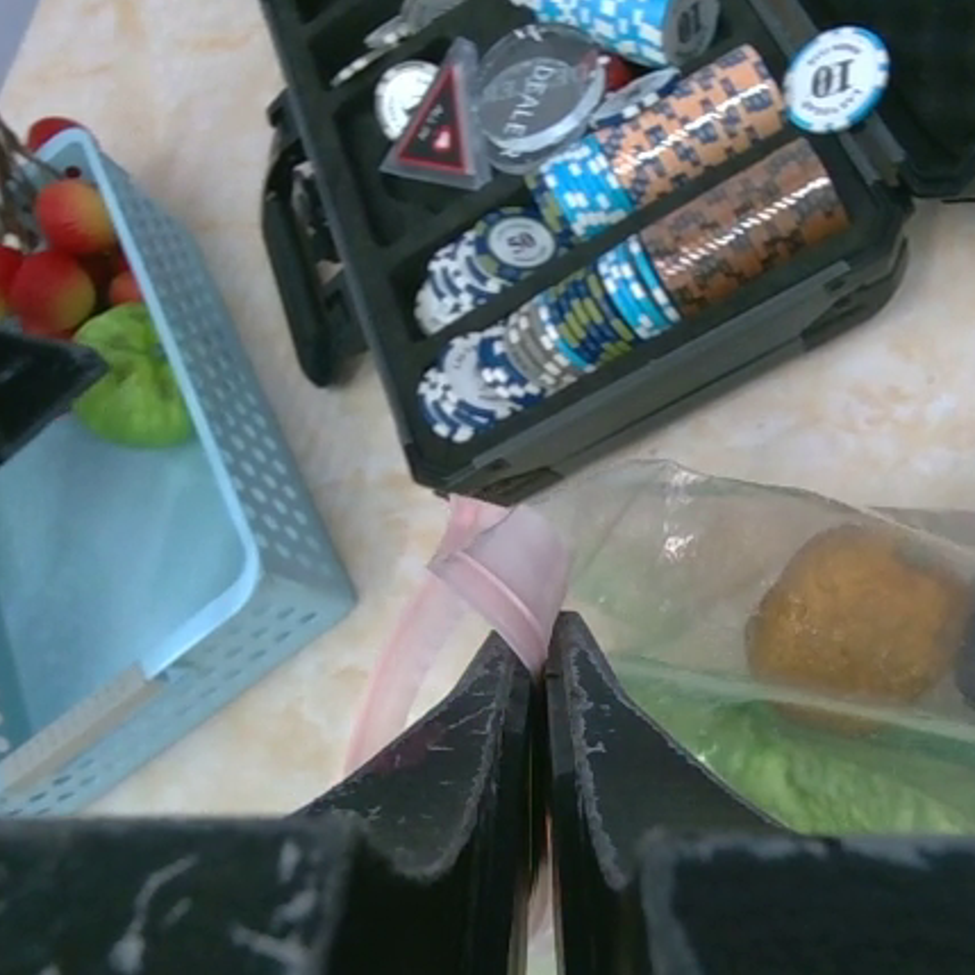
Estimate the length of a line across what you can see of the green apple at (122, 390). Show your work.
Physical size ≈ 6.3 cm
Edges: (96, 319), (144, 446)
Size in the image = √((144 − 96)² + (446 − 319)²) = 136 px
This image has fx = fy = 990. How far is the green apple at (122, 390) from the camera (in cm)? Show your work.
Distance = focal length × physical size ÷ size in the image = 990 × 6.3 ÷ 136 = 45.9 cm
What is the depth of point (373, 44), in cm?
48.1
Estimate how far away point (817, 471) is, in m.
0.384
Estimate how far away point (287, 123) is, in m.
0.487
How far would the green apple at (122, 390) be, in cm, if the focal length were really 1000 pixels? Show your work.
Distance = focal length × physical size ÷ size in the image = 1000 × 6.3 ÷ 136 = 46.3 cm
